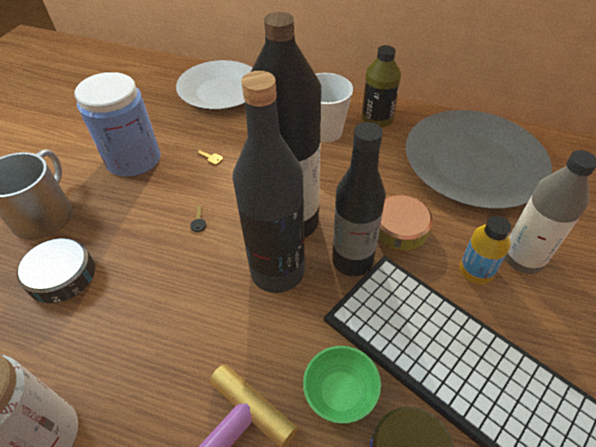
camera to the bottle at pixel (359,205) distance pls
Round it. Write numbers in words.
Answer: Twenty inches.
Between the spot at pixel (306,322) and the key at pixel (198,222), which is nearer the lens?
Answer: The spot at pixel (306,322).
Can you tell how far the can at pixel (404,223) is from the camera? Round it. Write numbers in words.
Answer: Twenty-five inches.
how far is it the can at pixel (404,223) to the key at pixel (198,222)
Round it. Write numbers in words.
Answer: Twelve inches.
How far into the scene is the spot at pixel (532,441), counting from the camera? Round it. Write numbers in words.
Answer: Eighteen inches.
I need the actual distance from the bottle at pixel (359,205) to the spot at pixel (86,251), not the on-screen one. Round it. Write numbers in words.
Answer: Fifteen inches.
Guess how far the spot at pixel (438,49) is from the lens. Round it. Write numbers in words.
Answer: Thirty-five inches.
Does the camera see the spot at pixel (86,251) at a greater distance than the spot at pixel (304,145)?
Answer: Yes.
